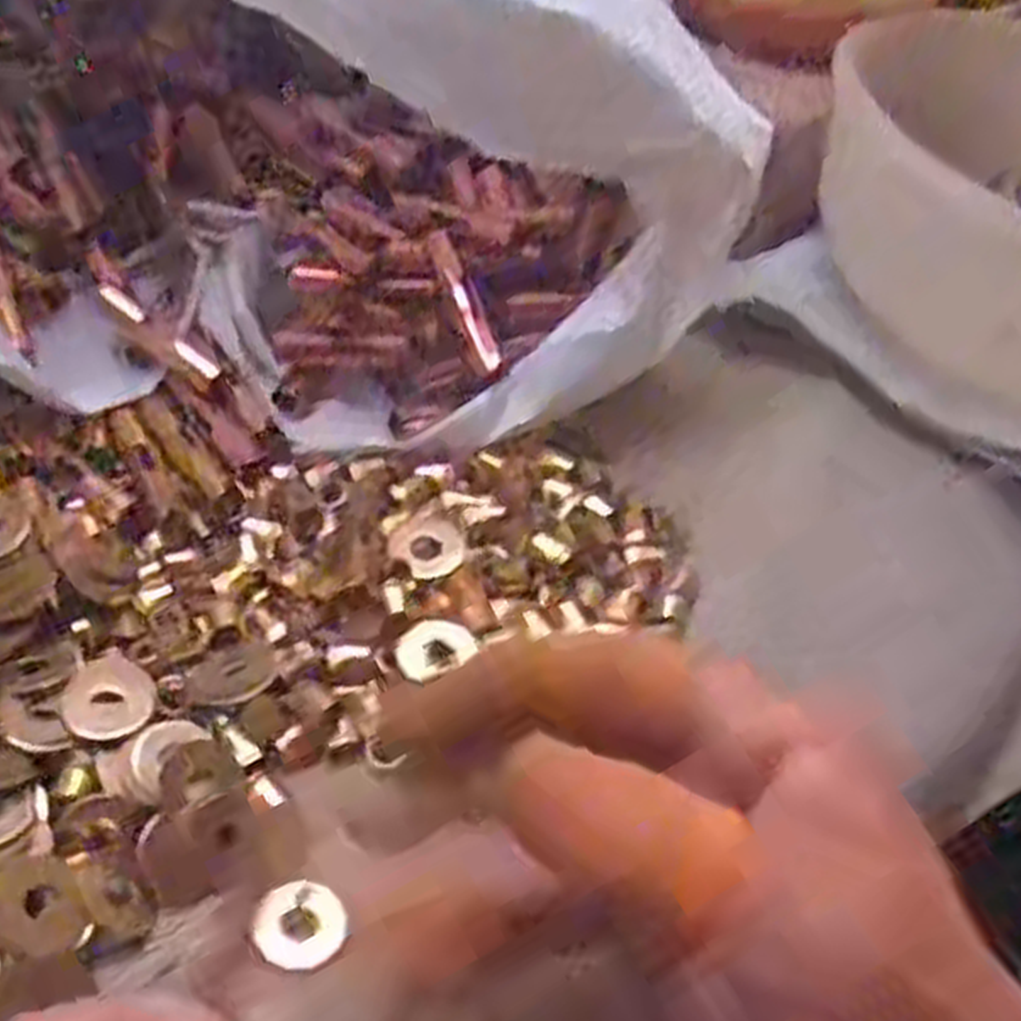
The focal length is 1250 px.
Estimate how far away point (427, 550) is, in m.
0.339
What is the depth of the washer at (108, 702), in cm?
29.9
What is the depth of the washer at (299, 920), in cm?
28.2
